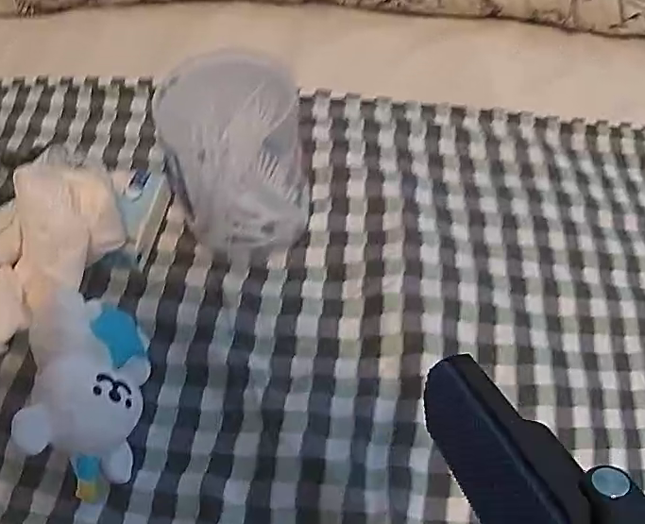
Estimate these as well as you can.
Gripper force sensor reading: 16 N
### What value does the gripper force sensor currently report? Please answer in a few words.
16 N

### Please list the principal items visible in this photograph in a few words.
Plush toy, translucent container, cream fabric, blue-and-white packet, checked cloth, dark gripper part

### Compute the depth of the crumpled cream cloth at (26, 251) in camera coordinates.
It's 21.2 centimetres away.

### Between the white-and-blue plush toy at (93, 393) and the spot at (588, 352), which is further from where the shot was taken?
The spot at (588, 352) sits farther back.

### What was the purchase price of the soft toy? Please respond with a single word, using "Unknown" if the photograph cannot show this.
Unknown

### Checking: how far is the checked cloth at (517, 308) from my camera right now?
Estimated at 27.4 centimetres.

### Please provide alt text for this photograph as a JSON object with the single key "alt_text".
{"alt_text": "A white and blue plush toy, cream fabric and a translucent container on a black-and-white checked cloth, with a dark gripper part in the foreground."}

### Which would the camera see as farther away: the spot at (234, 105) or the spot at (108, 148)?
The spot at (108, 148) is further.

